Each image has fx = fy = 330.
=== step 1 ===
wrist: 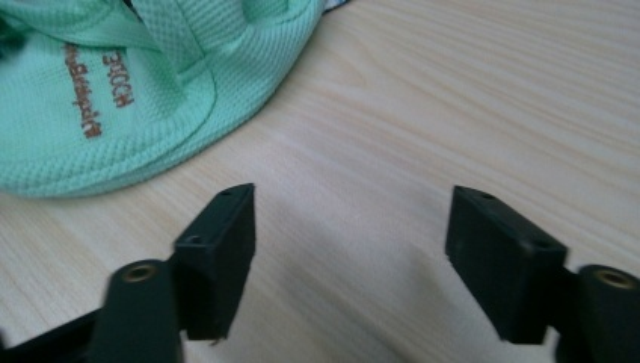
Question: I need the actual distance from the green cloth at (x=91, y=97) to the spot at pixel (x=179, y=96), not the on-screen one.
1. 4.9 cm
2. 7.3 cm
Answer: 1

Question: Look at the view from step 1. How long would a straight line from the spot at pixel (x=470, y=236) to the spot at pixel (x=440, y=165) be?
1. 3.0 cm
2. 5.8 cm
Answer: 2

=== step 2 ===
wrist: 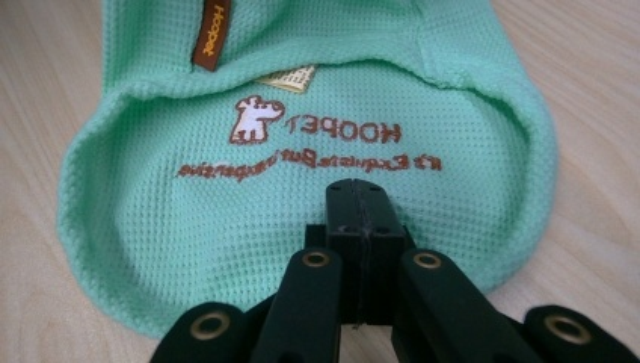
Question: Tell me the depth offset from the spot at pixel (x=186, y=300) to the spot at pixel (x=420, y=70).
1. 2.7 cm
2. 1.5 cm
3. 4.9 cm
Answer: 1

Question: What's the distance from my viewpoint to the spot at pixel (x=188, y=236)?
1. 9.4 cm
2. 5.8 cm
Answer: 1

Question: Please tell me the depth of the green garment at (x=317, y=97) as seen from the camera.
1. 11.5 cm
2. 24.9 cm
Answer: 1

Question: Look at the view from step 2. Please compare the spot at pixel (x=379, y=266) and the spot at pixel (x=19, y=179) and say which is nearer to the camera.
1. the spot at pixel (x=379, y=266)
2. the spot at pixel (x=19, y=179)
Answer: 1

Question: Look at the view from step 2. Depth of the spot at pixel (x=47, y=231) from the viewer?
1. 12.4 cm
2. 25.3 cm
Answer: 1

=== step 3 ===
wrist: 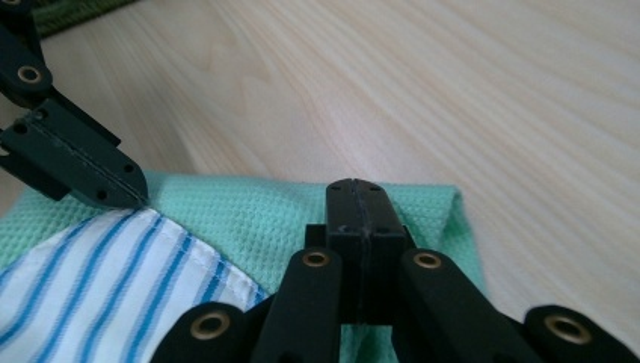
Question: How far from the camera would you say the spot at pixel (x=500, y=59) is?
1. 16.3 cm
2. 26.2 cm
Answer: 1

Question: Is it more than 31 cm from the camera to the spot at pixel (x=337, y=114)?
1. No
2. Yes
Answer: 1

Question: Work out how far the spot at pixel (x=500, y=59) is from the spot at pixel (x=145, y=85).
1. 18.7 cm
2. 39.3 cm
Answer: 1

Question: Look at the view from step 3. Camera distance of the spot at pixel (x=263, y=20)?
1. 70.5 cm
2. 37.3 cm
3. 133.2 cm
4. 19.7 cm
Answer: 4

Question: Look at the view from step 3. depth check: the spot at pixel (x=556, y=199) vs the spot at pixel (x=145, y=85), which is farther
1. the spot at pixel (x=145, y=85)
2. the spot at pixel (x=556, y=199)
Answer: 1

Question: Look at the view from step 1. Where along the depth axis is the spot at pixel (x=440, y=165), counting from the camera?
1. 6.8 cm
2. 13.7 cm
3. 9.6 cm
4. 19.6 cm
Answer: 2

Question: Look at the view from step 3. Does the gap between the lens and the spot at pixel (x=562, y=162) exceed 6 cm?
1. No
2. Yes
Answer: 2

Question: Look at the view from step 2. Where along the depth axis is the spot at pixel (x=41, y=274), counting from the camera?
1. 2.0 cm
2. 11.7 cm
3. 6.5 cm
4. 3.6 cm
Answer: 2

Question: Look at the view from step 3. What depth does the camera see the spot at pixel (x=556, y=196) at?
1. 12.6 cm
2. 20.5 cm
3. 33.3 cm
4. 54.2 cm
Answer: 1

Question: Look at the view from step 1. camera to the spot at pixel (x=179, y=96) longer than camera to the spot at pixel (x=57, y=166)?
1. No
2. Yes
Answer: 2

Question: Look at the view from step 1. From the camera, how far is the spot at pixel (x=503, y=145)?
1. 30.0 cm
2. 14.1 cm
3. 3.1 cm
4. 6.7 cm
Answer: 2

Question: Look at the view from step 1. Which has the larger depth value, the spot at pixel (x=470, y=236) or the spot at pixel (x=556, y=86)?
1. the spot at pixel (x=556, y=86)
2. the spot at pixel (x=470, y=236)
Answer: 1

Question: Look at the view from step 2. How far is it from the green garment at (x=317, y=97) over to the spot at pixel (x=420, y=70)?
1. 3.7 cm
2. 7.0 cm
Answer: 1

